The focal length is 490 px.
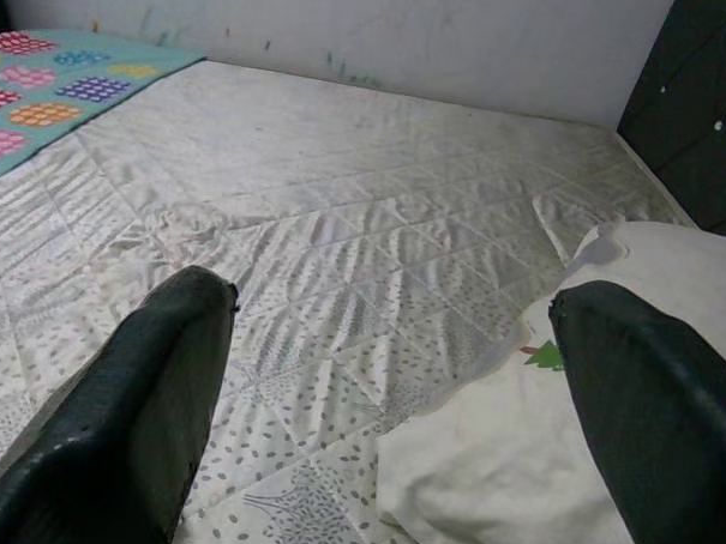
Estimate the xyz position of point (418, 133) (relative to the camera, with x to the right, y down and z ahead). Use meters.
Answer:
(0.134, -0.336, 1.184)

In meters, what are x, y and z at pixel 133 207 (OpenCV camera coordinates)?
(-0.365, -0.102, 0.767)

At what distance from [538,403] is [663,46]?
48.56 inches

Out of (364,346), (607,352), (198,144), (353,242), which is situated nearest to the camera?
(607,352)

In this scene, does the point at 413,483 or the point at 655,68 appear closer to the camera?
the point at 413,483

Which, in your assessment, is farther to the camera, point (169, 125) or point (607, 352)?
point (169, 125)

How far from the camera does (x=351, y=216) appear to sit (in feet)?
2.727

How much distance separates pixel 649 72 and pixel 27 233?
142.7 centimetres

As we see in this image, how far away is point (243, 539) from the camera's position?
0.397 meters

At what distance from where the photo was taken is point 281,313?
617 mm

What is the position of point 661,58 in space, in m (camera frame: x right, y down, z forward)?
(0.746, -0.535, 1.218)

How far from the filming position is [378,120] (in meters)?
1.214

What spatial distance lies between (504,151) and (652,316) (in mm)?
1164

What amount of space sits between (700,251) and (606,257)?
10.2cm

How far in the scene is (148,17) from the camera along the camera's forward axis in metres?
1.409

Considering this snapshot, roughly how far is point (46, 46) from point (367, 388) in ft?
4.425

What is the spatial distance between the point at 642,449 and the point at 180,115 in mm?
1158

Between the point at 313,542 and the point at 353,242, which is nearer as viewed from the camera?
the point at 313,542

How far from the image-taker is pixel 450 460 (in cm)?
39.4

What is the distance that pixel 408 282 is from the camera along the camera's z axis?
2.324 ft

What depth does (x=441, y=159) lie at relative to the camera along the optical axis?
1.073 m

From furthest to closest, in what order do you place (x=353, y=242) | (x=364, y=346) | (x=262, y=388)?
(x=353, y=242)
(x=364, y=346)
(x=262, y=388)

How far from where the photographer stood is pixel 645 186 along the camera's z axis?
1.114 m
